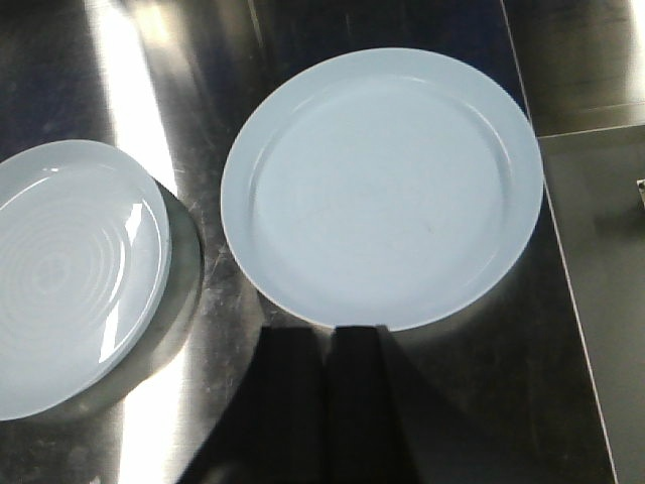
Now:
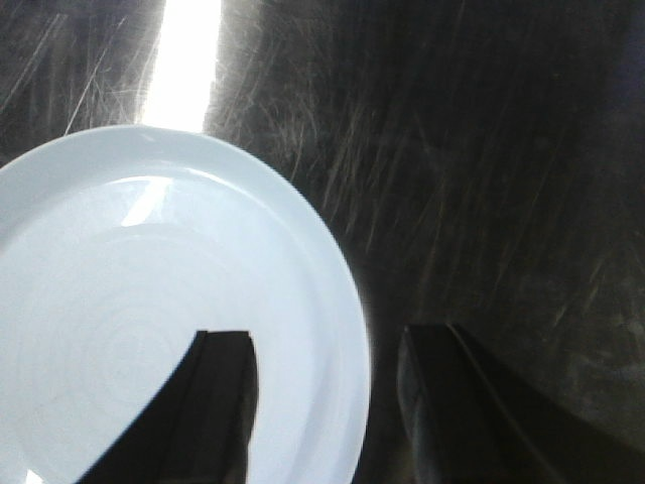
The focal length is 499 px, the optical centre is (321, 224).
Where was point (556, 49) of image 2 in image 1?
[247, 49]
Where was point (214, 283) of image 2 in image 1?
[83, 224]
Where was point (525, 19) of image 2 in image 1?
[229, 41]
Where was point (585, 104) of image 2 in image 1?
[266, 68]
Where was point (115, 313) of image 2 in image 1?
[28, 260]
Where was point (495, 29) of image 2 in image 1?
[215, 51]
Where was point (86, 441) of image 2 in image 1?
[20, 333]
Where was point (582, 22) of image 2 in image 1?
[258, 32]
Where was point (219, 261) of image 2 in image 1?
[84, 212]
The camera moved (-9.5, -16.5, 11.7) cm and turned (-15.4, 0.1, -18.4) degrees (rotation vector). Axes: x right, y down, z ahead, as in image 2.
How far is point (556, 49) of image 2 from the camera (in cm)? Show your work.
Same point in image 1: (247, 49)
Lens distortion: small
Without the rotation = (247, 49) rotated by (15.4, -0.1, 18.4) degrees = (326, -138)
Disparity in x = 326 - 556 = -230 px
Pixels from centre = 326 - 321 = 5 px
Depth = (focal length * move right - pixels from centre * move ahead) / disparity = (499 * (-9.5) - 5 * 11.7) / (-230) = (-4740.5 - 58.5) / (-230) = -4799 / (-230) = 20.9 cm
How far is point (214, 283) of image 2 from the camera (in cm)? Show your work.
Same point in image 1: (83, 224)
Lens distortion: small
Without the rotation = (83, 224) rotated by (15.4, -0.1, 18.4) degrees = (103, 7)
Disparity in y = 7 - 283 = -276 px
Pixels from centre = 7 - 224 = -217 px
Depth = (focal length * move down - pixels from centre * move ahead) / disparity = (499 * (-16.5) - (-217) * 11.7) / (-276) = (-8233.5 - (-2538.9)) / (-276) = -5694.6 / (-276) = 20.6 cm
